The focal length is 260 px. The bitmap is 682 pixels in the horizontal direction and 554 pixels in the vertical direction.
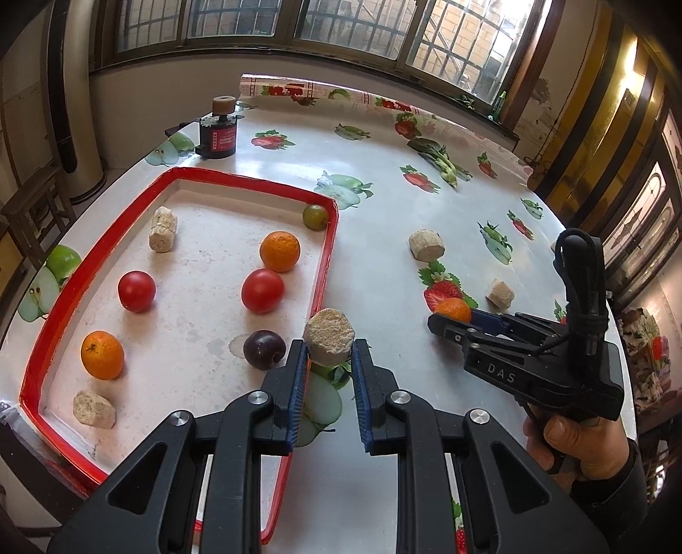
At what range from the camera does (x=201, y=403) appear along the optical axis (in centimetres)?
14.7

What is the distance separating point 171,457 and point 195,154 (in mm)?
406

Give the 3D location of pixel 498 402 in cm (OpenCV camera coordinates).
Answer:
(16.6, 11.9, 19.4)

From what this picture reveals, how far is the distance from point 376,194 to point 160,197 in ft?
0.926

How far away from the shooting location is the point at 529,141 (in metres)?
1.039

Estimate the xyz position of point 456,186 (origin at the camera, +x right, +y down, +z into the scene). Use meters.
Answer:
(0.260, -0.189, 0.462)

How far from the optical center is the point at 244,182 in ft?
0.870

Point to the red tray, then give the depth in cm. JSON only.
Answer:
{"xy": [179, 173], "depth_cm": 25.7}

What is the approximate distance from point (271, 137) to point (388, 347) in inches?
15.54

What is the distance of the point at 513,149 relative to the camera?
1.126 meters

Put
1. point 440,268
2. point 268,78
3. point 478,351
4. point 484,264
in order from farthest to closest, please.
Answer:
1. point 268,78
2. point 484,264
3. point 440,268
4. point 478,351

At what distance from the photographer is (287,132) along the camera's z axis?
43.6cm

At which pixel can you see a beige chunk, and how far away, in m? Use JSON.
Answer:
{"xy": [329, 343], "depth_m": 0.118}

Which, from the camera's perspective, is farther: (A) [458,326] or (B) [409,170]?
(B) [409,170]

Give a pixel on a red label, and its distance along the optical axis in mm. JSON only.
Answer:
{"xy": [218, 137], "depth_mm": 309}

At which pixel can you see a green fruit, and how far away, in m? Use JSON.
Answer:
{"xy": [316, 216], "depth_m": 0.263}

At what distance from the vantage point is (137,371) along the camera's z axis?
0.144m

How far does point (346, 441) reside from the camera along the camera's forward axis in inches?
6.13

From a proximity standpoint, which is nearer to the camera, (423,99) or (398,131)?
(398,131)

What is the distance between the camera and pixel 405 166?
1.473 feet

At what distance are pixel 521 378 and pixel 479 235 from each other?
0.309 m

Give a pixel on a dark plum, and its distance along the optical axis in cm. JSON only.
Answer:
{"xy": [264, 350], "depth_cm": 16.1}
